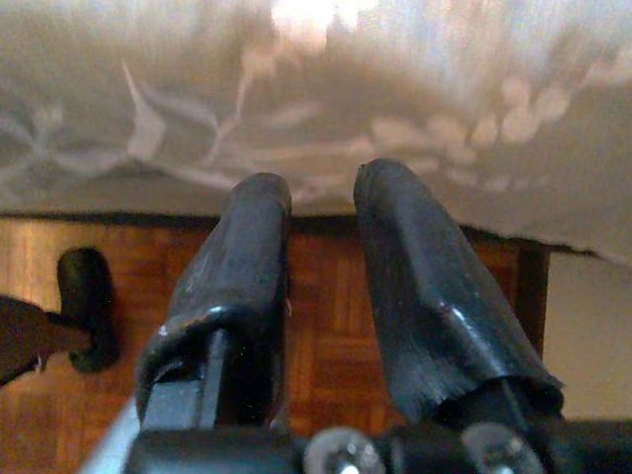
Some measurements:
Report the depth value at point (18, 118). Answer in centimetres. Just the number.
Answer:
17.6
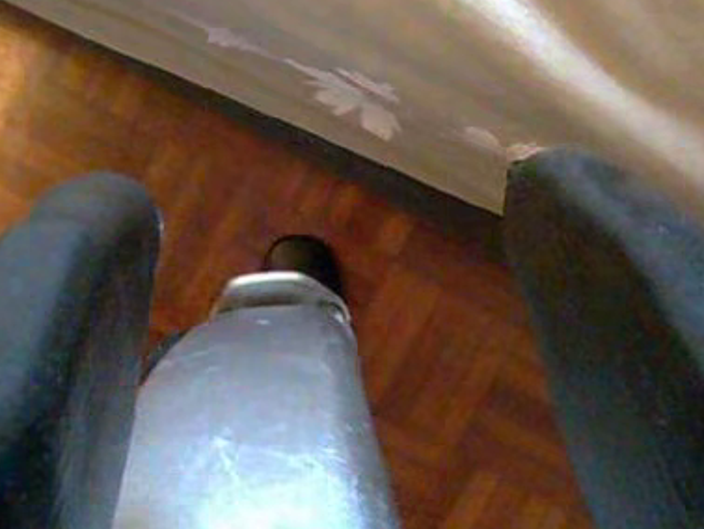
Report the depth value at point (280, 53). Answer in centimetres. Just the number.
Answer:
36.3
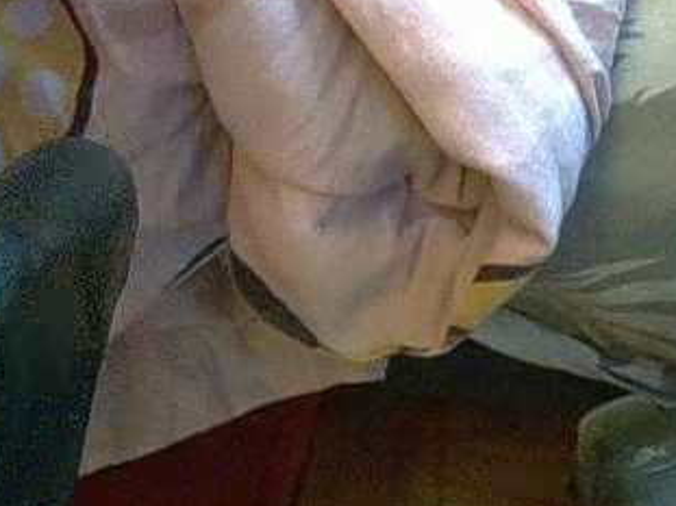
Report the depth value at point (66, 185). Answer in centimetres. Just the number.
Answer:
8.6
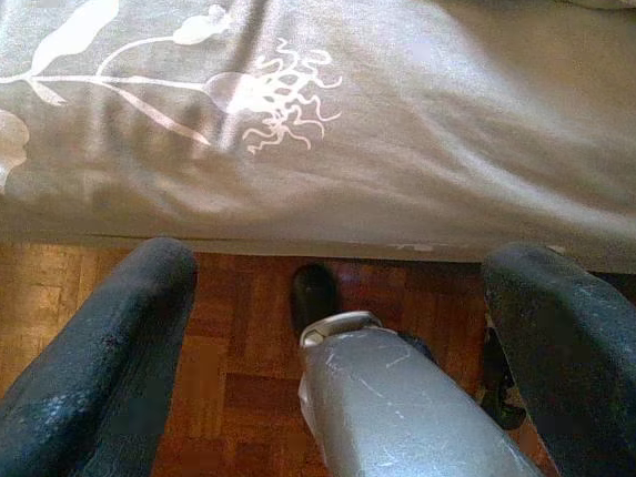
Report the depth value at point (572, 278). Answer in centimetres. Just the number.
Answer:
7.8
